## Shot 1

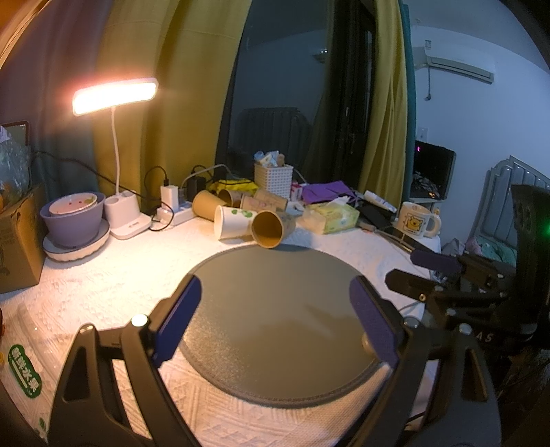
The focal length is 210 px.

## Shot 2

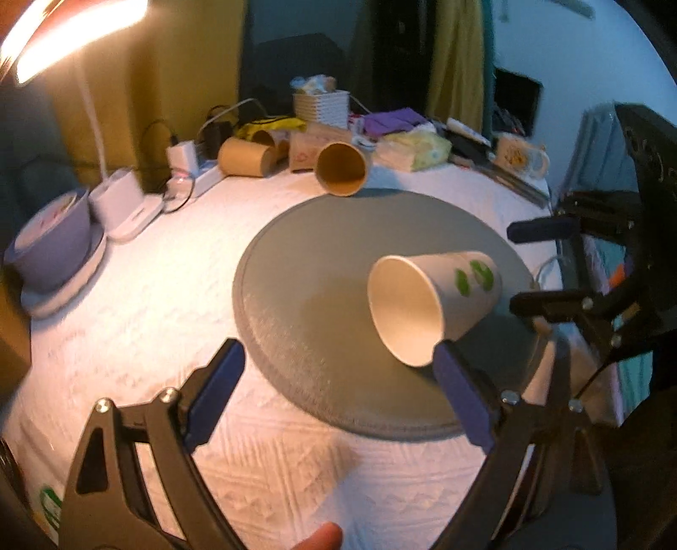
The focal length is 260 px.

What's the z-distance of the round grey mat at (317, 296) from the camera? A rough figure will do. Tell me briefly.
Maybe 21cm.

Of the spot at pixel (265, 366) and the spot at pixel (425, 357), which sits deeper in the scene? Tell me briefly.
Looks like the spot at pixel (265, 366).

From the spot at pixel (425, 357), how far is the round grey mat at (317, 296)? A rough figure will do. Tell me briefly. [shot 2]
It comes to 10cm.

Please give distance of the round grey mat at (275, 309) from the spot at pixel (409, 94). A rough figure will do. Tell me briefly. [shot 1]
142cm

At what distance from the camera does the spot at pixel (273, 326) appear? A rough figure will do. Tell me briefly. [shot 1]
24cm.

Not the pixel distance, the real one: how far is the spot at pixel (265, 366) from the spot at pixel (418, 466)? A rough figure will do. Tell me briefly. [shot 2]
The distance is about 12cm.

